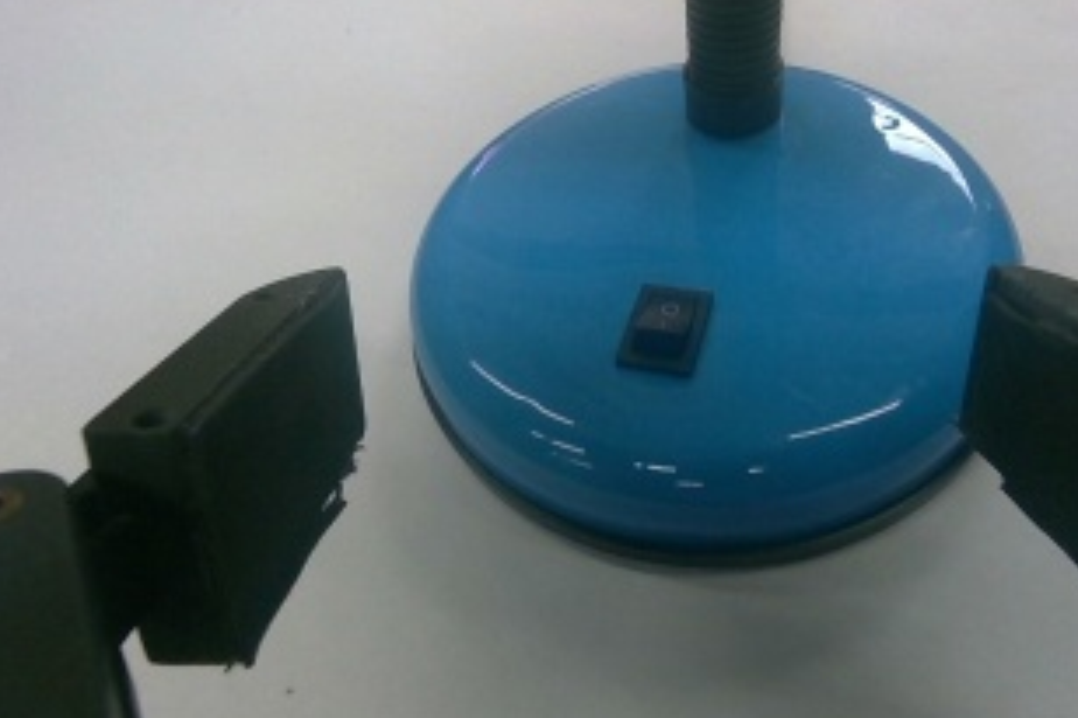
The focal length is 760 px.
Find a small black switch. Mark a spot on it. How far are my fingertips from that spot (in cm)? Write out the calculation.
Where the fingertips would meet: pixel (668, 359), depth ≈ 11.2 cm
Small black switch: pixel (666, 316), depth ≈ 15.2 cm
Ahead = object depth - fingertip depth = 15.2 - 11.2 = 4.0 cm
Right of the fingertips ≈ 0.3 cm
Down from the fingertips ≈ -0.6 cm
Total distance = √(ahead² + right² + down²) = √(4.0² + 0.3² + (-0.6)²) = 4.1 cm
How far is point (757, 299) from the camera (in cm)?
15.5
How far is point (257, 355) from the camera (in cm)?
7.7
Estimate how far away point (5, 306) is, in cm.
21.5
